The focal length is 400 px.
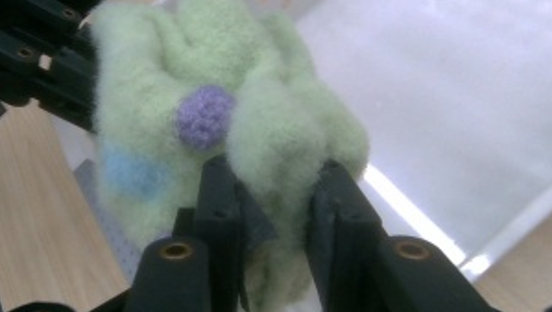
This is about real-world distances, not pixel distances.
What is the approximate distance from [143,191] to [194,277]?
42 mm

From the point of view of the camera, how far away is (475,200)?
0.213m

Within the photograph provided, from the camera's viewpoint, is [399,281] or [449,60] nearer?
[399,281]

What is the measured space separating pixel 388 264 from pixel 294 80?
5.1cm

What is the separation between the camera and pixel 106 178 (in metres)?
0.096

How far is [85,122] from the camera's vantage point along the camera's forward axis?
0.147 meters

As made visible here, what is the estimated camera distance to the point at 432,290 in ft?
0.202

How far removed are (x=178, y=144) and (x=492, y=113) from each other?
20.0 centimetres

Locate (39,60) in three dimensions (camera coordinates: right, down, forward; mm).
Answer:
(-81, -33, 129)

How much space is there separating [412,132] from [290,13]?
0.125 m

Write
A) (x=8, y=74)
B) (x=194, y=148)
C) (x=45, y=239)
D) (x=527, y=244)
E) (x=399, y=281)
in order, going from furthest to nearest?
(x=45, y=239), (x=527, y=244), (x=8, y=74), (x=194, y=148), (x=399, y=281)

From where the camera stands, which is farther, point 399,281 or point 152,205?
point 152,205

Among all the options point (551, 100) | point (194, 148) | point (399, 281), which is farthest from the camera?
point (551, 100)

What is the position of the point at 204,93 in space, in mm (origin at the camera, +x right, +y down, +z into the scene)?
(-16, -14, 89)

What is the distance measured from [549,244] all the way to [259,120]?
17.4 centimetres

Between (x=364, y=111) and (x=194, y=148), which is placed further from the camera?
(x=364, y=111)

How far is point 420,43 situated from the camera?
0.264m

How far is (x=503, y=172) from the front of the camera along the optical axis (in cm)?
21.6

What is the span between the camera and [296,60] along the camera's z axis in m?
0.107

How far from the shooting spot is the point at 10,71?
12.4 centimetres

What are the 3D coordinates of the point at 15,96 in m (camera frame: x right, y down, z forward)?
(-0.093, -0.021, 0.133)

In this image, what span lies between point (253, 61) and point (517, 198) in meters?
0.170

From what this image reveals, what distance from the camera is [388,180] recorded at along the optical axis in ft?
0.754
